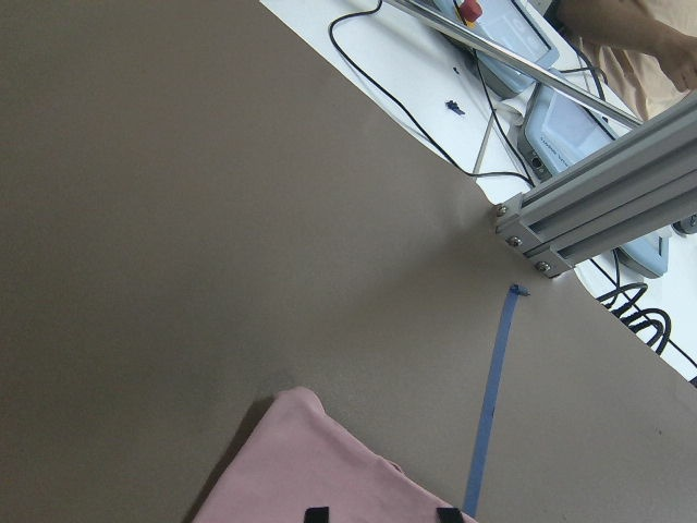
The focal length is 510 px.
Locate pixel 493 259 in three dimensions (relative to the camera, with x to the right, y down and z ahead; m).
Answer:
(0.108, -0.003, 0.377)

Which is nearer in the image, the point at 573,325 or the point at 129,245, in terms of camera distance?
the point at 129,245

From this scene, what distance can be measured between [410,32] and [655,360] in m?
0.47

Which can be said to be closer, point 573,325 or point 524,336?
point 524,336

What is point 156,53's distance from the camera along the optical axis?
28.1 centimetres

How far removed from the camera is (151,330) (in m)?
0.22

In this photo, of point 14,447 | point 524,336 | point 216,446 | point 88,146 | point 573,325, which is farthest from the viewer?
point 573,325

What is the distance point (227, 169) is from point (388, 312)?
0.403 ft

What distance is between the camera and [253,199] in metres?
0.28

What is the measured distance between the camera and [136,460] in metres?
0.20

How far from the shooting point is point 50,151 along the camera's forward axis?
0.23 metres

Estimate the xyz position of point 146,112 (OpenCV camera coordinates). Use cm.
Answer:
(-10.5, -7.9, 26.3)

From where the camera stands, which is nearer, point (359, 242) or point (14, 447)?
point (14, 447)

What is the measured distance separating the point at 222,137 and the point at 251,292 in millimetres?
92

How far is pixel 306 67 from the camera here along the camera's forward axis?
0.35m

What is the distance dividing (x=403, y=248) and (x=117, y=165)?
174 millimetres

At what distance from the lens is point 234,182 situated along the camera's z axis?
0.907 feet

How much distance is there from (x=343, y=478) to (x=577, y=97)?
662mm

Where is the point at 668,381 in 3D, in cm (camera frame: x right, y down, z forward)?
(28.7, 10.6, 45.4)

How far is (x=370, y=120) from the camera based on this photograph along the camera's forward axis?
1.189ft

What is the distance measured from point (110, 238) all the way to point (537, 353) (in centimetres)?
28.8

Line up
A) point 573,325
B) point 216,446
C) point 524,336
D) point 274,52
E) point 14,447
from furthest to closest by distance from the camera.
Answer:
point 573,325
point 524,336
point 274,52
point 216,446
point 14,447

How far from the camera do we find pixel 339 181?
321mm
